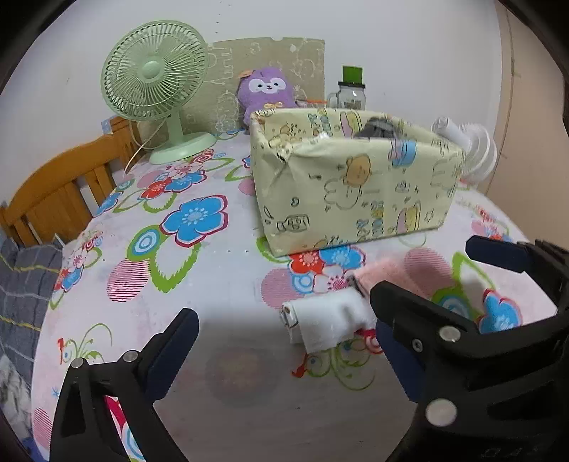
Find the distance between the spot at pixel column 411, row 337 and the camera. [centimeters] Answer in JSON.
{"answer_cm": 6.0}
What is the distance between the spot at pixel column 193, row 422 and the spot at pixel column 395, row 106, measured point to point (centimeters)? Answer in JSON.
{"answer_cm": 90.1}
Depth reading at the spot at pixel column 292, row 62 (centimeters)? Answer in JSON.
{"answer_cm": 44.7}
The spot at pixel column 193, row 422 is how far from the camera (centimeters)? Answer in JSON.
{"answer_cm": 9.2}
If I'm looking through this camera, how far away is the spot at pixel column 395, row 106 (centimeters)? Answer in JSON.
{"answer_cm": 58.5}
